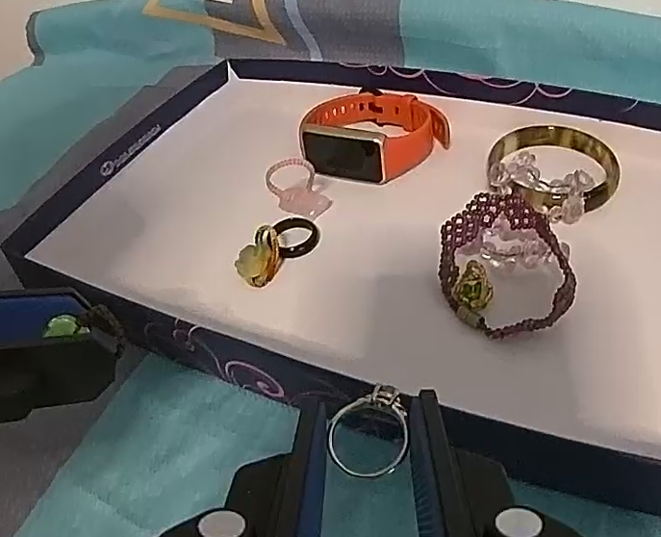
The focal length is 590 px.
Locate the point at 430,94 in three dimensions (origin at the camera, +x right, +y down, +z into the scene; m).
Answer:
(0.052, -0.091, 0.297)

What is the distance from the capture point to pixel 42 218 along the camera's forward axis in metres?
0.26

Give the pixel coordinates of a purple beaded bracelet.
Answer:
(554, 268)

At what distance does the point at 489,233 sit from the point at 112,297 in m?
0.14

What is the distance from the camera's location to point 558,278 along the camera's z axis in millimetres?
213

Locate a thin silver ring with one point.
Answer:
(367, 473)

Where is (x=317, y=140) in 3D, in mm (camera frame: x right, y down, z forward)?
(-7, -60, 272)

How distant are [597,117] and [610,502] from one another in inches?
7.38

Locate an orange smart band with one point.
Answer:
(376, 134)

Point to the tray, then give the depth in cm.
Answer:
(256, 370), 18.3 cm

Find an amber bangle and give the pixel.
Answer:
(602, 167)

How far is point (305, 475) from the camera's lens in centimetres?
9.4

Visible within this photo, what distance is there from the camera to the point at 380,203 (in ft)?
0.86

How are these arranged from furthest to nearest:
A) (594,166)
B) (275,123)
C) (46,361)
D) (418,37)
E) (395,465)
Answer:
(418,37)
(275,123)
(594,166)
(395,465)
(46,361)

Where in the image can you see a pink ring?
[292,179]

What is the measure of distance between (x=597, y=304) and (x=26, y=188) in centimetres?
32.6

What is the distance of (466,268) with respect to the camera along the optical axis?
0.699ft

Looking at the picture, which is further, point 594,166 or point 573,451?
point 594,166

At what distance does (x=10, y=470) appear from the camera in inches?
7.45

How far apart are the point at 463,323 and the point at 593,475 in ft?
0.26

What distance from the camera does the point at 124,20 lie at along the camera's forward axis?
0.48m

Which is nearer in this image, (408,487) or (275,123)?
(408,487)

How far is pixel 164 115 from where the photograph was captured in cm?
31.5
